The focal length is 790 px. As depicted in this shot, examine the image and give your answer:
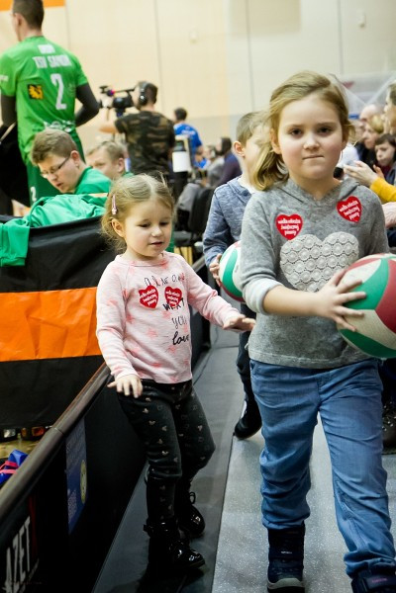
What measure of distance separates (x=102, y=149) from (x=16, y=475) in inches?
160

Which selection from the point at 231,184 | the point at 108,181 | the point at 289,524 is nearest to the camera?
the point at 289,524

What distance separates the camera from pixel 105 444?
3049 mm

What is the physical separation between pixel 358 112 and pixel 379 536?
10.5 metres

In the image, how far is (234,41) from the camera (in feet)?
50.6

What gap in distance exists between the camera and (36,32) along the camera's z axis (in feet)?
18.7

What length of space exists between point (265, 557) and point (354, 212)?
1.37 metres

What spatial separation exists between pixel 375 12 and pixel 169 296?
13.8m

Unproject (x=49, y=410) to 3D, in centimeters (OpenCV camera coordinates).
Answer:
(-73, 56, 384)

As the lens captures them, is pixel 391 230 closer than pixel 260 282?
No

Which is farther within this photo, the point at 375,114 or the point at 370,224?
the point at 375,114

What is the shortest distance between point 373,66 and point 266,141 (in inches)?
534

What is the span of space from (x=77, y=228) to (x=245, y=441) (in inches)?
55.1

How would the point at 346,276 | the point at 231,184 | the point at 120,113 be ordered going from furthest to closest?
1. the point at 120,113
2. the point at 231,184
3. the point at 346,276

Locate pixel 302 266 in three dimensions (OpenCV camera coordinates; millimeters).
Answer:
(293, -85, 2209)

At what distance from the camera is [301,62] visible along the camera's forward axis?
15211mm

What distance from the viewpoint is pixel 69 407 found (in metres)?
2.52

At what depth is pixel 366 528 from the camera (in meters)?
2.10

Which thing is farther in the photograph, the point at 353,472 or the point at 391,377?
the point at 391,377

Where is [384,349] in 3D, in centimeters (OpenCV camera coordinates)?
(49, 14, 207)

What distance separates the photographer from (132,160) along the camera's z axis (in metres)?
7.28

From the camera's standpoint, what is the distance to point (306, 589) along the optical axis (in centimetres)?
259

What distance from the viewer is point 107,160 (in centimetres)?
563
